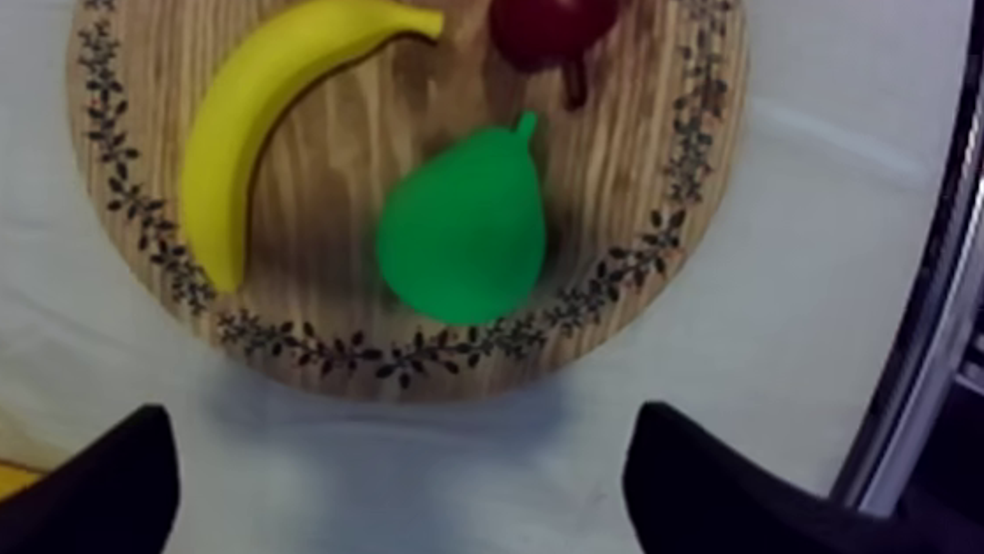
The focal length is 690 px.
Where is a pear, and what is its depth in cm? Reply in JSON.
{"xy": [461, 232], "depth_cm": 27.2}
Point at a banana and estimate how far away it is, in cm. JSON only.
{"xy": [334, 29], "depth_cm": 28.5}
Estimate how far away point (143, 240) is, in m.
0.339
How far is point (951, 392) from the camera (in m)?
0.310
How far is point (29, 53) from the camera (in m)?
0.331
